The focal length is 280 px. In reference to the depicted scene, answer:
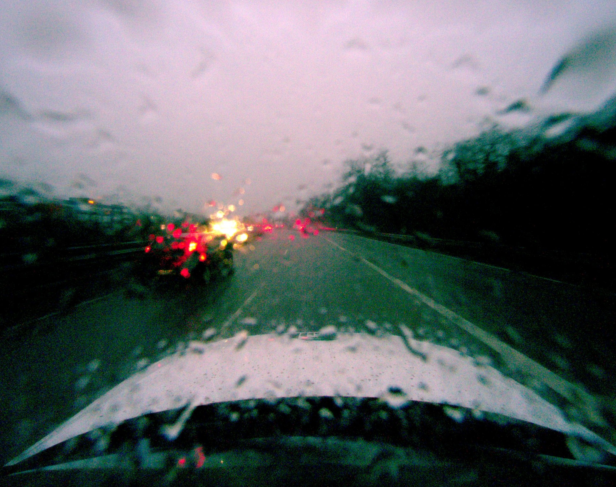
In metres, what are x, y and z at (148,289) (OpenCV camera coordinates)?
(-3.23, 0.91, 5.78)

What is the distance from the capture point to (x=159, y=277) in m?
5.84

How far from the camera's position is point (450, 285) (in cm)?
718

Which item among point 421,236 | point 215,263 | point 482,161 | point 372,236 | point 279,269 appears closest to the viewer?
point 215,263

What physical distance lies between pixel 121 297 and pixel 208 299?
1.65m

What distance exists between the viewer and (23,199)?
83.9ft

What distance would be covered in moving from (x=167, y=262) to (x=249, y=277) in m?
3.18

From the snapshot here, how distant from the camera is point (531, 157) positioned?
1389 centimetres

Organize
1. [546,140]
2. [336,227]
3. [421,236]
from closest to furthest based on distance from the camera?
[546,140] → [421,236] → [336,227]

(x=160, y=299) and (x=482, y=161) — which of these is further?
(x=482, y=161)

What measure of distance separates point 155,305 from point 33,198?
29022mm

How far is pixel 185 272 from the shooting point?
20.8ft

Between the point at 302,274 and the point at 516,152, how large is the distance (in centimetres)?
1352

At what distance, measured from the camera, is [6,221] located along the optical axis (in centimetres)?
2364

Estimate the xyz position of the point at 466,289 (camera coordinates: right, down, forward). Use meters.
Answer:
(3.73, 1.06, 6.63)

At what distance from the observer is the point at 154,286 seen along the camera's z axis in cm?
586

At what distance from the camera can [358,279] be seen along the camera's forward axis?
8000 mm

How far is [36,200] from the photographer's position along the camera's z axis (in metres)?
24.9

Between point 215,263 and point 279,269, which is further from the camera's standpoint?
point 279,269

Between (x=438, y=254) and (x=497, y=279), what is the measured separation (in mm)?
6951

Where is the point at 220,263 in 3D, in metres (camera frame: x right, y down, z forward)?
(-2.72, 0.59, 8.80)

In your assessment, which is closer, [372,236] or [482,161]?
[372,236]

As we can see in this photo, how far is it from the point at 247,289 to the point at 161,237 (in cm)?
229
